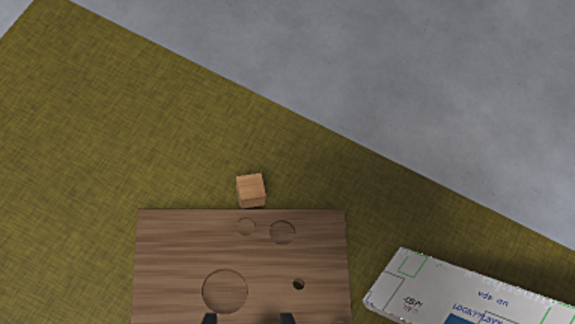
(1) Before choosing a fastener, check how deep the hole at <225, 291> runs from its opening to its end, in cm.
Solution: 0.8
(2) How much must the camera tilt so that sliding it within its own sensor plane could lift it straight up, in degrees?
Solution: 64
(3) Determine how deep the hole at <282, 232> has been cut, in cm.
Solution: 0.6
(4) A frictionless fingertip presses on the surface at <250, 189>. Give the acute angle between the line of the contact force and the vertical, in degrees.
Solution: 1
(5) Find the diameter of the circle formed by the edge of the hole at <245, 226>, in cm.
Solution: 1.7
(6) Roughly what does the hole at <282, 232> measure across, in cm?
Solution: 2.3
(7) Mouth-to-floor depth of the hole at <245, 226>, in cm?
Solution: 0.5
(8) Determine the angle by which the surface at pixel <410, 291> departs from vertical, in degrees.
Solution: 51
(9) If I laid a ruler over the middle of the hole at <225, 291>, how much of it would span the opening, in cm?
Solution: 3.9
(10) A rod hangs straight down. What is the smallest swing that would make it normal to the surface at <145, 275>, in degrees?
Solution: 0
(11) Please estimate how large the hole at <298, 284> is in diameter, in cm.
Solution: 1.0
